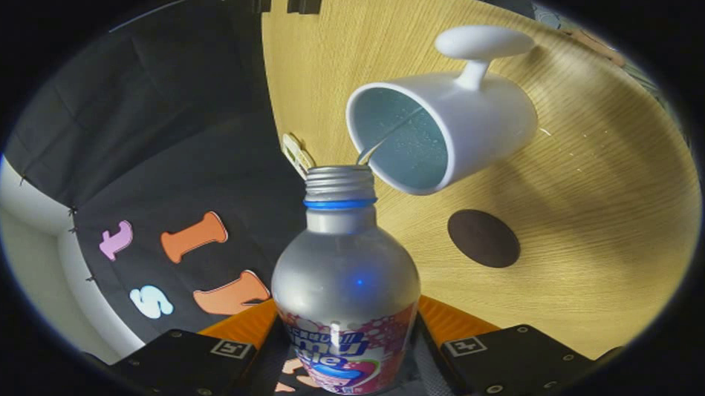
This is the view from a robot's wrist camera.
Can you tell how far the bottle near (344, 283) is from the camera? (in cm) 8.2 cm
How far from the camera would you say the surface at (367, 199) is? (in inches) 3.8 in
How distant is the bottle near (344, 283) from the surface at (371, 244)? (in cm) 2.1 cm
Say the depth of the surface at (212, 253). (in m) 0.596 m
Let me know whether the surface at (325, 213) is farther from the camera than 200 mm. nope
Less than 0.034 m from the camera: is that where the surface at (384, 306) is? nope
